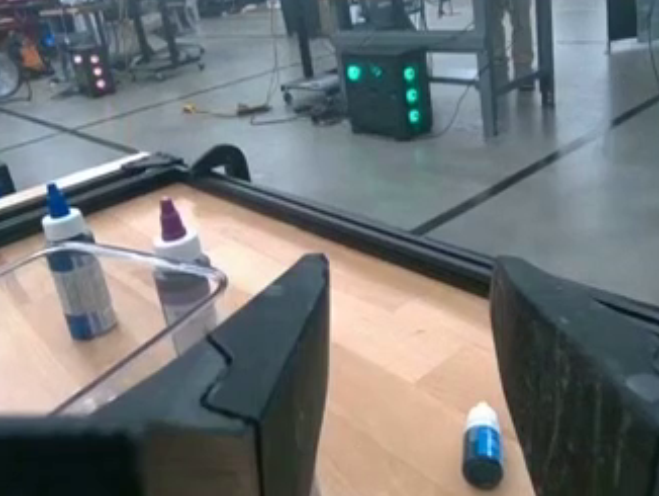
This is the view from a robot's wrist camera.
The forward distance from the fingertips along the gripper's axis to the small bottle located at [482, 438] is 0.153 m.
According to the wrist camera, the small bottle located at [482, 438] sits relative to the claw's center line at 0.168 m down.
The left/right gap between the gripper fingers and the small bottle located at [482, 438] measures 0.056 m to the right.
